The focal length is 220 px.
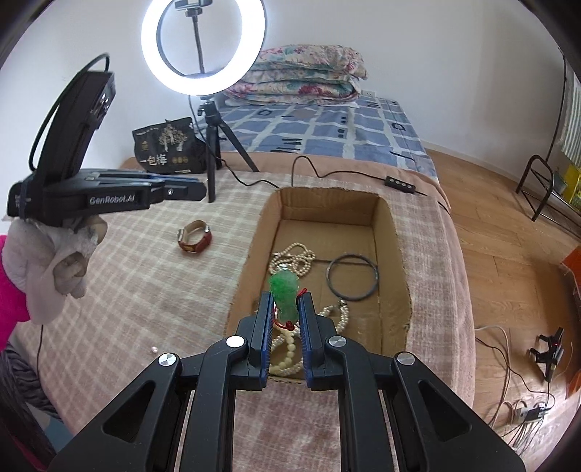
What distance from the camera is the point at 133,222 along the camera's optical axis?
1.350 feet

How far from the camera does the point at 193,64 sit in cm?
29.4

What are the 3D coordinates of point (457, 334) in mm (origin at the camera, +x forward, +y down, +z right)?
(209, 121, 224)

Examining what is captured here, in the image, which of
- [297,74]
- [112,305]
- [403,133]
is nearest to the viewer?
[112,305]

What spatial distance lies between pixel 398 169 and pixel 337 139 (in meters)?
0.246

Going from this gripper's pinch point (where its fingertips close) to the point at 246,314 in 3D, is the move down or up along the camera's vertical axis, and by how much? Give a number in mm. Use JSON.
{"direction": "down", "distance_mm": 45}

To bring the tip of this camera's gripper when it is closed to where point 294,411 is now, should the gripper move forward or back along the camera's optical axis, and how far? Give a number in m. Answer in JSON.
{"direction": "forward", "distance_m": 0.056}

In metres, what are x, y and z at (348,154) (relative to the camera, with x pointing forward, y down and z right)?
(0.562, -0.237, 0.170)

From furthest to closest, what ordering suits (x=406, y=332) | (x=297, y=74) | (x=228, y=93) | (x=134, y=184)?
(x=228, y=93) → (x=297, y=74) → (x=406, y=332) → (x=134, y=184)

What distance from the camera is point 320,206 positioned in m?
0.346

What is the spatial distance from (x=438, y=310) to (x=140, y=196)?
13.61 inches

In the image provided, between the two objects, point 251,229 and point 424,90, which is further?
point 424,90

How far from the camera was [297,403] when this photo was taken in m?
0.192

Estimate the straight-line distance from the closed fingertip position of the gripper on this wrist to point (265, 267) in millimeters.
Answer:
175

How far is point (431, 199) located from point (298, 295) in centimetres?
40.4

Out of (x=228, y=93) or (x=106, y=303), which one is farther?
(x=228, y=93)

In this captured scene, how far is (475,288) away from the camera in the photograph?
577mm

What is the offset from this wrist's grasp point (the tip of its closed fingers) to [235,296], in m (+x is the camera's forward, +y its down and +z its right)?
(0.088, 0.019, -0.052)

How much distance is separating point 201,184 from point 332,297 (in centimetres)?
20.1

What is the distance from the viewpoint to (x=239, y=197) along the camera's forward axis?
1.415 ft

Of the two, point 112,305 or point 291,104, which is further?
point 291,104

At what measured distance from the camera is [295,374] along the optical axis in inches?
8.17

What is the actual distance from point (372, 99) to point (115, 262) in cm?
143.6

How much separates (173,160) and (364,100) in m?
1.099

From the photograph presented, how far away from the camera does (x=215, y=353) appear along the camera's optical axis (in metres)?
0.067

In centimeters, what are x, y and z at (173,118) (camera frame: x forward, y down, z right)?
(79.3, -54.4, -50.0)

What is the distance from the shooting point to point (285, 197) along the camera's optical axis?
345 mm
